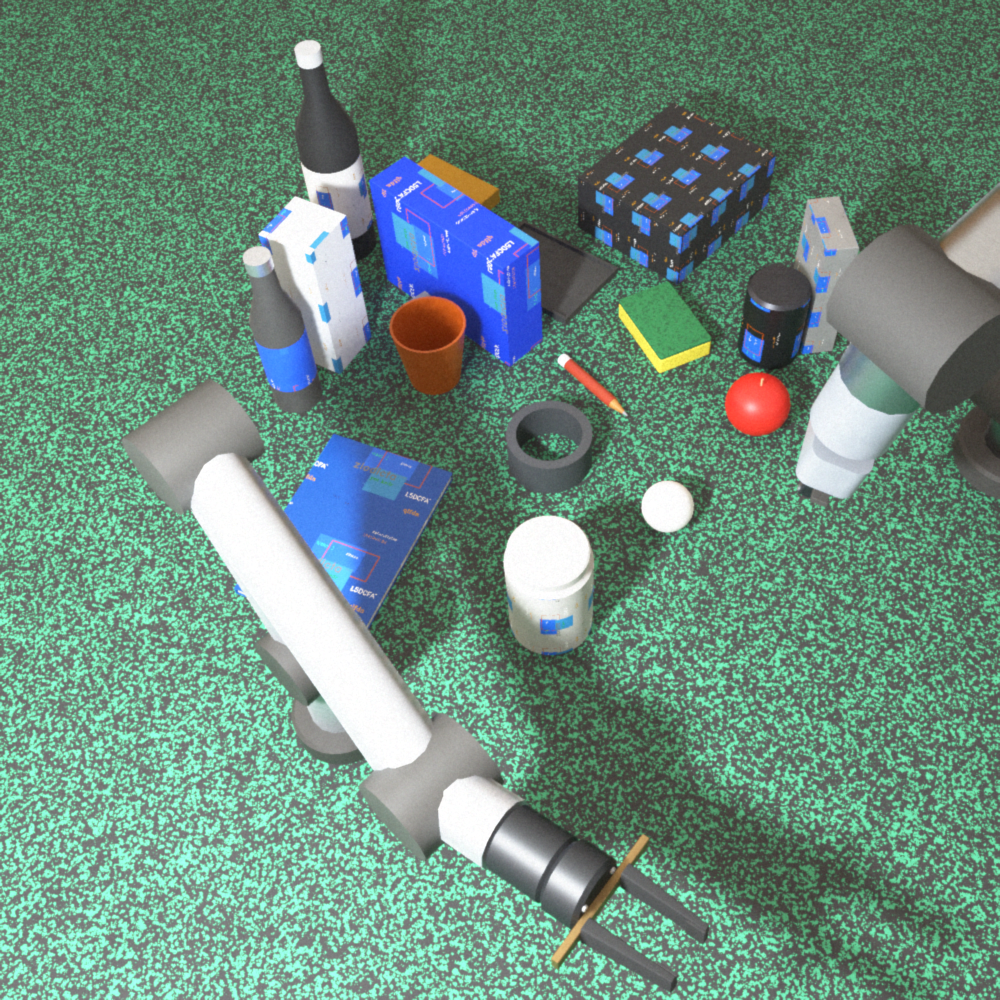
The camera's distance to point [374, 489] comes out to 1.4 meters.
The direct distance between the jar @ [549, 584] and the box @ [823, 265] works out to 0.5 meters.
Point [419, 106] and the book @ [365, 517] sit about 0.8 meters from each other.
Looking at the jar @ [549, 584] and point [807, 316], what sits nearer the lens is the jar @ [549, 584].
The distance from the camera to the book @ [365, 517] is 1.3 meters.
